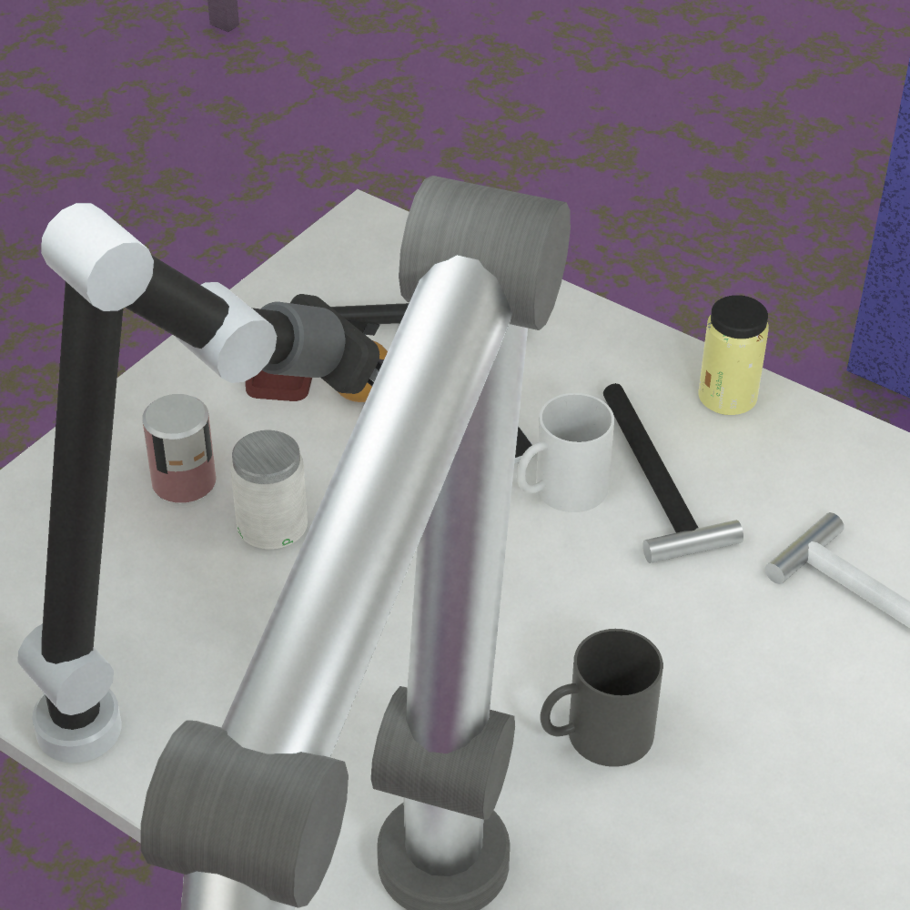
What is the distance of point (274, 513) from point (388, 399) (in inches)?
30.24

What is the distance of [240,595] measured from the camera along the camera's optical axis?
81.09 inches

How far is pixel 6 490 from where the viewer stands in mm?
2174

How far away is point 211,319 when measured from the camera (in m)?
1.662

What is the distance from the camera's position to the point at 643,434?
2.211 meters

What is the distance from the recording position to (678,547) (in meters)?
2.087

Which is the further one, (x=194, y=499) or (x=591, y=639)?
(x=194, y=499)

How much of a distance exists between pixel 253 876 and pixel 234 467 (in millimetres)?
914

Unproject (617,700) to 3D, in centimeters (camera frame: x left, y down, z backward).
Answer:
(-15.7, 23.8, -182.4)

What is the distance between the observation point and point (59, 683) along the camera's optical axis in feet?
5.937

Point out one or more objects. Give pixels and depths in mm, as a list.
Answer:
- jar (268, 490): 2037 mm

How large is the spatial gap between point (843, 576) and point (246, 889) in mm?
1045

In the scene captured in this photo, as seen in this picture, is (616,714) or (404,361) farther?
(616,714)

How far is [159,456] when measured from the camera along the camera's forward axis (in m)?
2.108

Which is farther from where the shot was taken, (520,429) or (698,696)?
(520,429)

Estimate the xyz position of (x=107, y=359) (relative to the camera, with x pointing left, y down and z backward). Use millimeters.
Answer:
(300, -82, -1624)

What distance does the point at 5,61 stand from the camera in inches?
177.23

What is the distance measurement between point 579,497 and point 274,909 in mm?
1003
